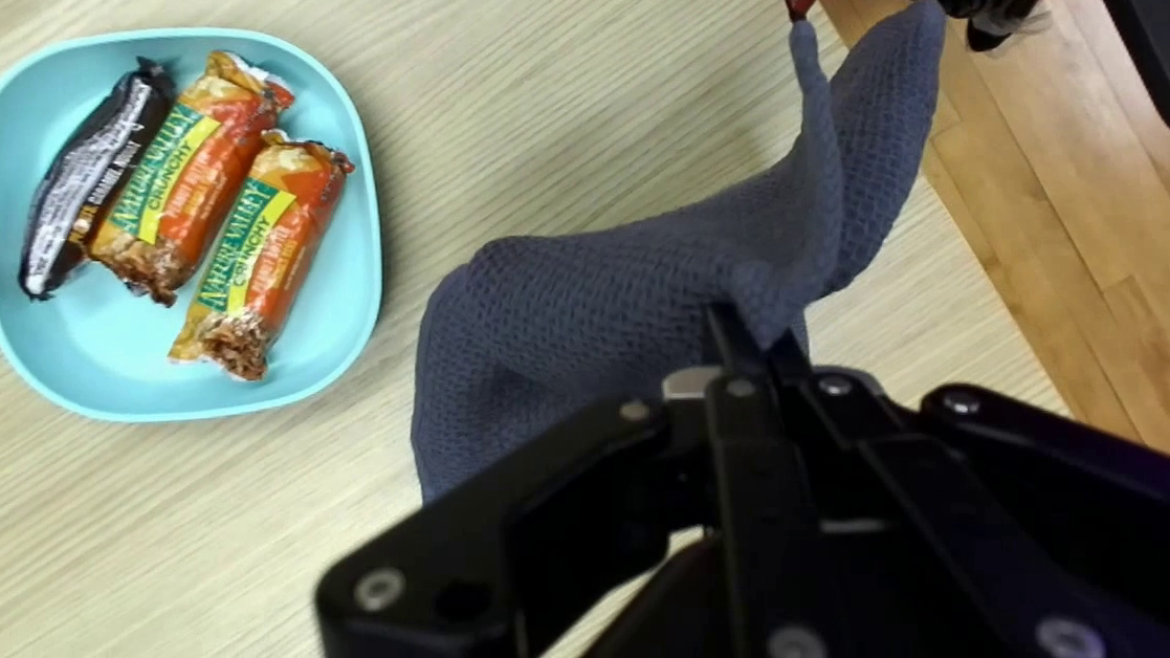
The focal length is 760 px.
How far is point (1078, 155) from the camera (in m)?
1.196
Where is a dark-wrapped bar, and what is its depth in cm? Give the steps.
Position in the image: (92, 182)
Endpoints: (21, 287), (155, 62)
Apparent size = sqrt((155 - 21)^2 + (287 - 62)^2) = 262 px
Real size: about 12.3 cm
Depth = focal length * real size / apparent size = 760 * 12.3 / 262 = 35.7 cm
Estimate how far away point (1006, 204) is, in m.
1.194
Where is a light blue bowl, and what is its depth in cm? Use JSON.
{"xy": [118, 371], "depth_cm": 39.3}
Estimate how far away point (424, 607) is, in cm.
8.1
